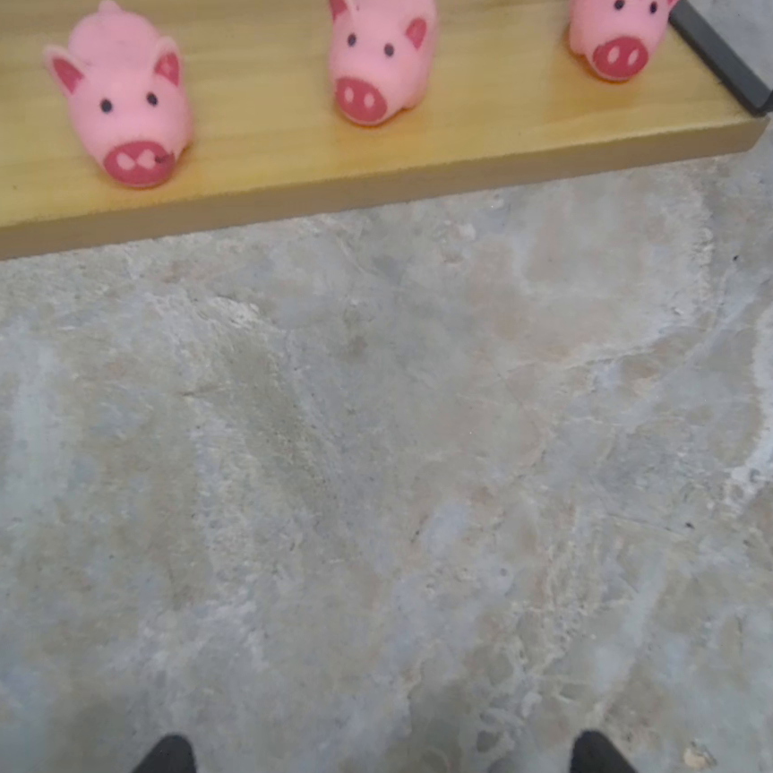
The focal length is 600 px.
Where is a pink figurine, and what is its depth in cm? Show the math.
Position in the image: (120, 67)
Opposite edges: (71, 118), (181, 70)
Apparent size = √((181 - 71)² + (118 - 70)²) = 120 px
True size ≈ 3.1 cm
Depth = focal length · true size / apparent size = 600 · 3.1 / 120 = 15.5 cm
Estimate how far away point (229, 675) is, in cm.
12.2
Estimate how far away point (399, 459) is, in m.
0.148
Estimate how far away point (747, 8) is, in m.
0.264
